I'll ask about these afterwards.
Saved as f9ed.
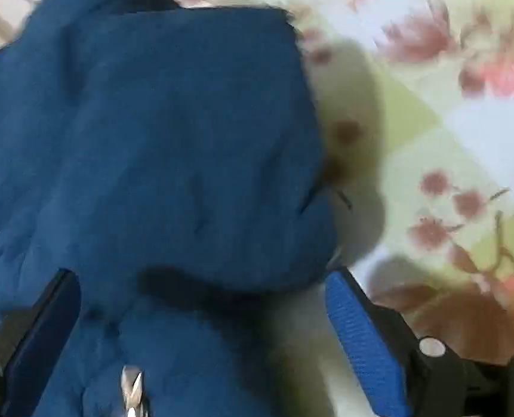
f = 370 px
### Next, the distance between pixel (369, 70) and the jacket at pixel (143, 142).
around 136 mm

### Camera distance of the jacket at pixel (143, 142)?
around 142 mm

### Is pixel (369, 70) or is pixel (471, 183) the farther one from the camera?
pixel (369, 70)

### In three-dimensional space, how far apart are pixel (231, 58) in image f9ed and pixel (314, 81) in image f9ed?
around 83 mm

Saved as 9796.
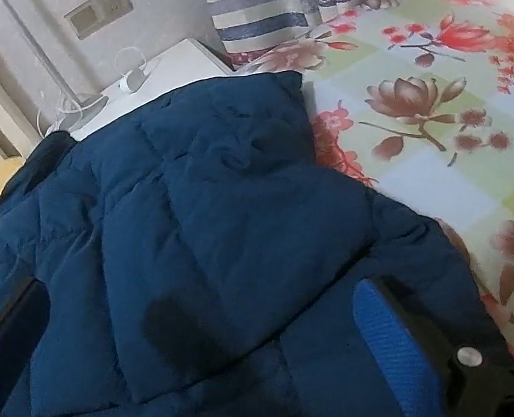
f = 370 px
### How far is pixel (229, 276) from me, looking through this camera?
around 148 mm

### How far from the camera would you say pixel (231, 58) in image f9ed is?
around 143 mm

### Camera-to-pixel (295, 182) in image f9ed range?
around 141 mm

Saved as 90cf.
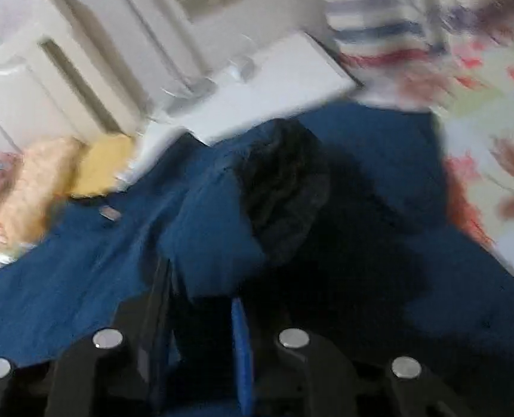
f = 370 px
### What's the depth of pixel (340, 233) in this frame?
around 179 mm

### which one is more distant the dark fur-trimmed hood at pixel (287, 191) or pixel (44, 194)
pixel (44, 194)

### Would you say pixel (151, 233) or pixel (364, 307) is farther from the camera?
pixel (151, 233)

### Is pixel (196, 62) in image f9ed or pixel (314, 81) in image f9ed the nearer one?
pixel (196, 62) in image f9ed

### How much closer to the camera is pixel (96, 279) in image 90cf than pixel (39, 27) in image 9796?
517 mm

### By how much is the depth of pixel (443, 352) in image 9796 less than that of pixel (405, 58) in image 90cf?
581 mm

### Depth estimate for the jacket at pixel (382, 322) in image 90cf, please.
around 146 mm

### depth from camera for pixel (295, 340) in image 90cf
around 80 mm

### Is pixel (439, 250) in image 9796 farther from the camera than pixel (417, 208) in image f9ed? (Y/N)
N

